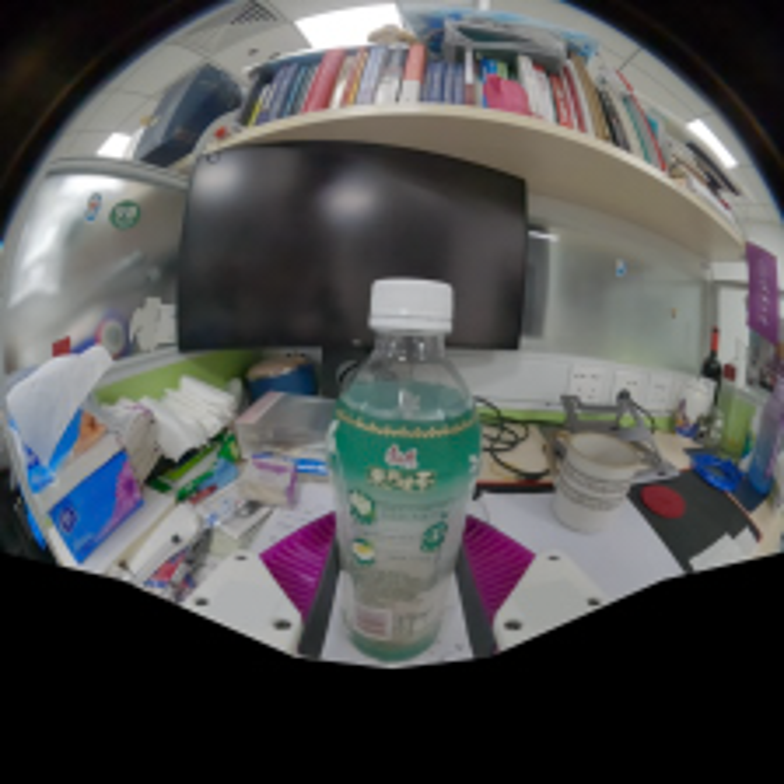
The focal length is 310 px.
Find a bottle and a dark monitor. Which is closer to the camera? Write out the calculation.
Bottle: pixel (404, 435), depth ≈ 9.3 cm
Dark monitor: pixel (285, 243), depth ≈ 37.3 cm
Depths: 9.3 < 37.3
Closer: bottle
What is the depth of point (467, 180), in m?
0.389
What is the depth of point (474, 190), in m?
0.397
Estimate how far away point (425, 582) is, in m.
0.115
